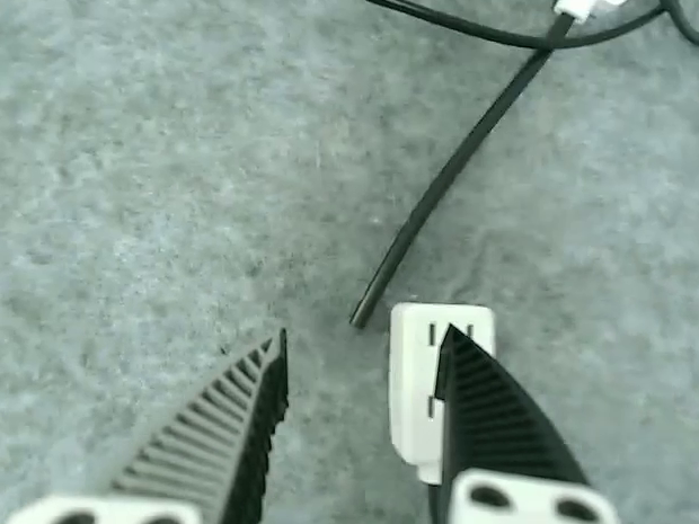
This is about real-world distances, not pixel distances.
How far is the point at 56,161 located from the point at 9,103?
0.024 m

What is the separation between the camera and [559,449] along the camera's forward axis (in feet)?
0.267

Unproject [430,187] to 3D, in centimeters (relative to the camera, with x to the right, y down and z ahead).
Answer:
(2.8, -2.6, 17.8)

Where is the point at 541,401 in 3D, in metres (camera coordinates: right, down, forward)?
(0.068, 0.050, 0.181)

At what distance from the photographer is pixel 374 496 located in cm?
17.1

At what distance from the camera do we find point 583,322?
18.5 centimetres

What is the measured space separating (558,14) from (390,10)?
0.061 metres

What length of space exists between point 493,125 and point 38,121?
0.502 feet

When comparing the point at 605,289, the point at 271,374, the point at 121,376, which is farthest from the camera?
the point at 605,289

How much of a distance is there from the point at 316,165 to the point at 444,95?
53 millimetres

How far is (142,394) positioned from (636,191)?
188 millimetres

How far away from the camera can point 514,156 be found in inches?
7.28

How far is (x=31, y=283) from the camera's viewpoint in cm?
16.2

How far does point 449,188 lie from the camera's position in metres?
0.181

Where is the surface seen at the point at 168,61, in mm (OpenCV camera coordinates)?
(-61, -68, 172)

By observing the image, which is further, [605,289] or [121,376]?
[605,289]

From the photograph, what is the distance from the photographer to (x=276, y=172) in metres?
0.174

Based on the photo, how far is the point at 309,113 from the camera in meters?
0.176

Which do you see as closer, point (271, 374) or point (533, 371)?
point (271, 374)

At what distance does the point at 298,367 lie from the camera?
17.1 cm

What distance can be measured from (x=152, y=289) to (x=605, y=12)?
0.191 m

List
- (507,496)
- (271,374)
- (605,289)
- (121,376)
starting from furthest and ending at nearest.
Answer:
(605,289) > (121,376) > (271,374) > (507,496)
